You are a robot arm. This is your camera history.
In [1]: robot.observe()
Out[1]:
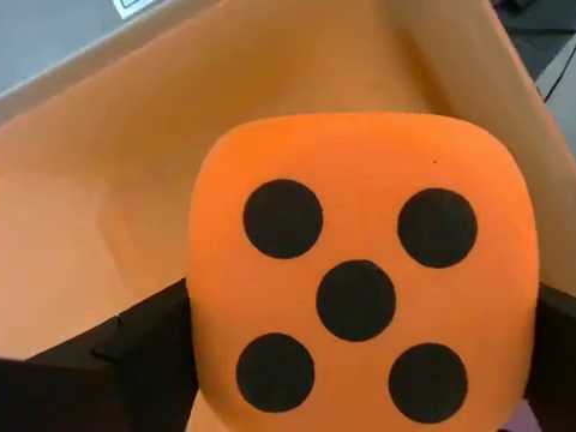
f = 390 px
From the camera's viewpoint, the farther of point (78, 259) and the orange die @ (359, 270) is point (78, 259).
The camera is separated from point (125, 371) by 61 mm.
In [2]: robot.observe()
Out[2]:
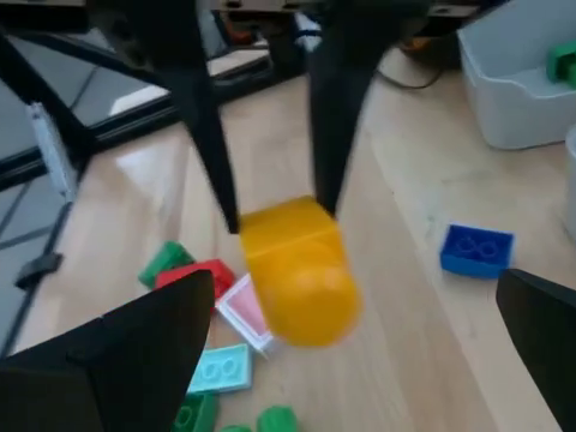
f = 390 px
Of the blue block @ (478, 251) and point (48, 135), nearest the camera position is the blue block @ (478, 251).
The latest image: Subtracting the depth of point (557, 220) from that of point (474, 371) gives -46 mm.
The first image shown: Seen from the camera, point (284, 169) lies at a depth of 80 mm.
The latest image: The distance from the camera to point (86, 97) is 3081 mm.
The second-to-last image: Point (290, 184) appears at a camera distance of 79 mm.
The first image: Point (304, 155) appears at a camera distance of 79 mm.
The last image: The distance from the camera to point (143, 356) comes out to 74 mm.
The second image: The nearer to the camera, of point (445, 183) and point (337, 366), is point (337, 366).
